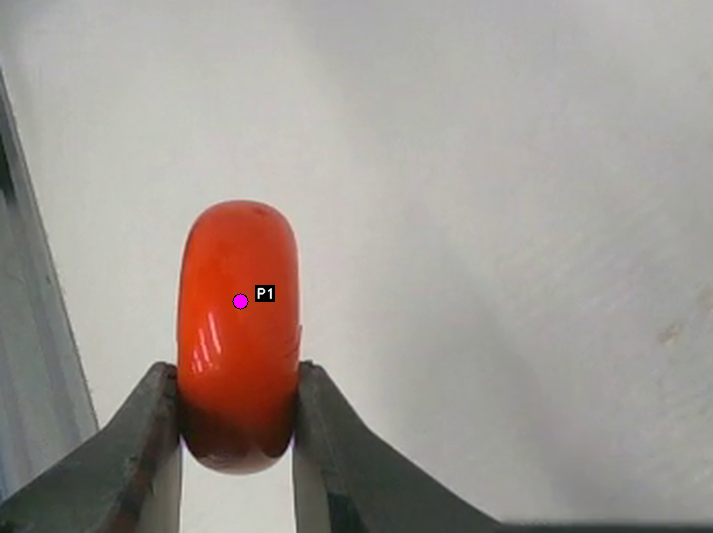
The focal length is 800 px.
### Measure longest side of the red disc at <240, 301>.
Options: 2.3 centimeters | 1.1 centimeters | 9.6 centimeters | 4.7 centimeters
4.7 centimeters

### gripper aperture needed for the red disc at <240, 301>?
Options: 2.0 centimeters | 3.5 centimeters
2.0 centimeters

